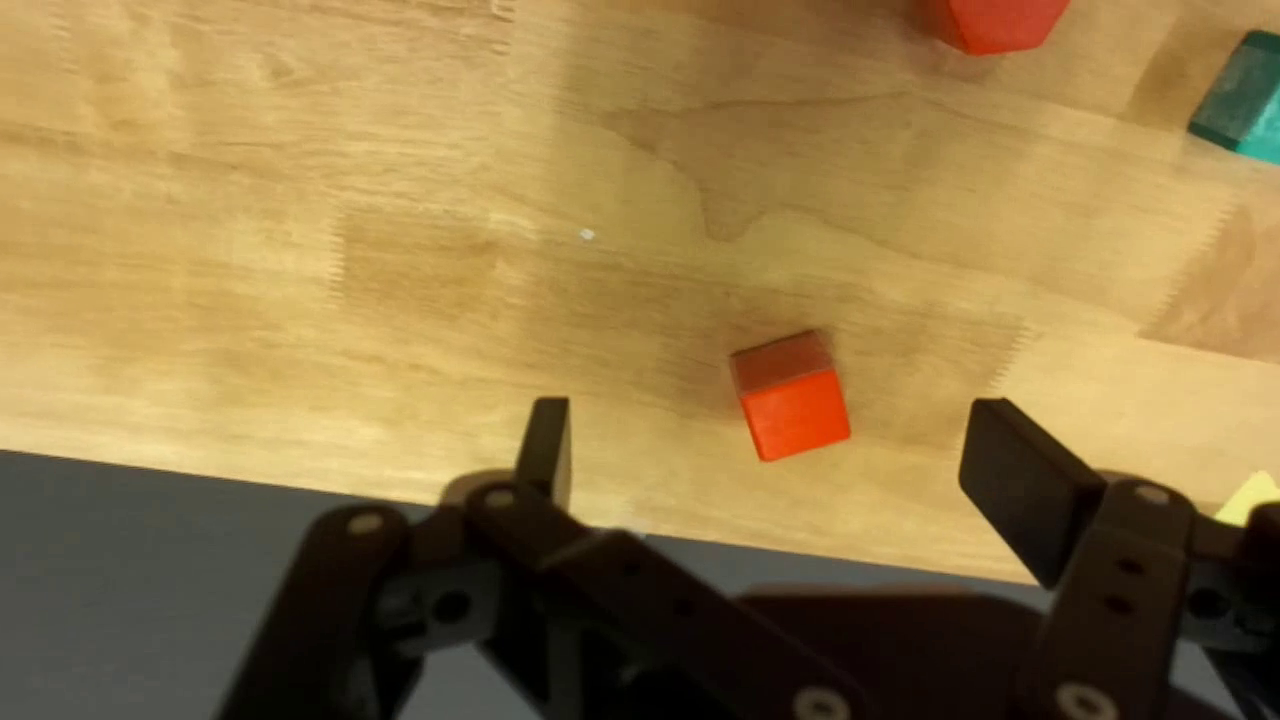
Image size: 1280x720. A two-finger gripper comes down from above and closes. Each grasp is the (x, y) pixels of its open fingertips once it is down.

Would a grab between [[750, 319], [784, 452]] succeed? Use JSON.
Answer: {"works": true}

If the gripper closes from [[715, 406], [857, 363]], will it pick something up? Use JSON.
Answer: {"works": true}

